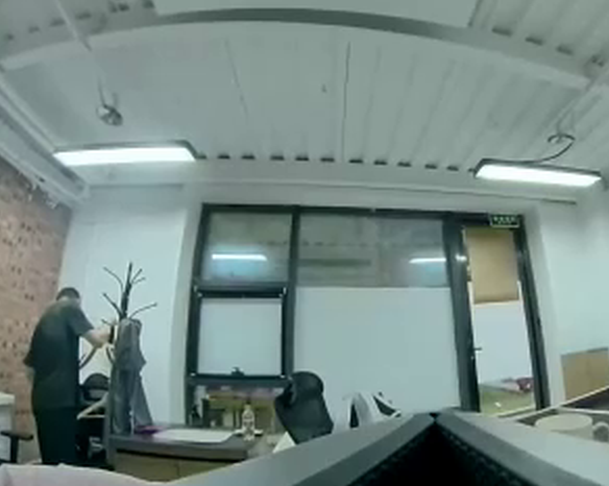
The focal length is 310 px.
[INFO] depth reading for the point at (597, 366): 2.5 m
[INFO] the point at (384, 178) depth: 3.3 m
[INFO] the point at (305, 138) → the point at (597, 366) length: 4.2 m
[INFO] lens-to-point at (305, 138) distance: 3.0 m
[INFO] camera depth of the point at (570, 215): 3.2 m
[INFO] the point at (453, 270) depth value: 3.3 m
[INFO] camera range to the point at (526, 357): 2.9 m
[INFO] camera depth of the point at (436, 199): 3.5 m
